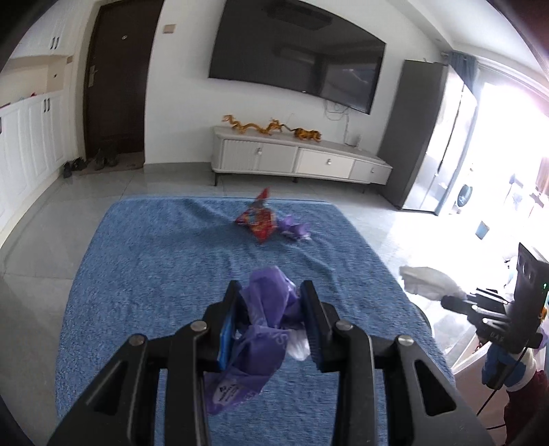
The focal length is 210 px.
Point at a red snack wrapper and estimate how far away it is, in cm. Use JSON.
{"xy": [258, 217], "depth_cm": 39.2}
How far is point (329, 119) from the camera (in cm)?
173.8
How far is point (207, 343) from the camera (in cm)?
7.0
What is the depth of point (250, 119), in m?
1.539
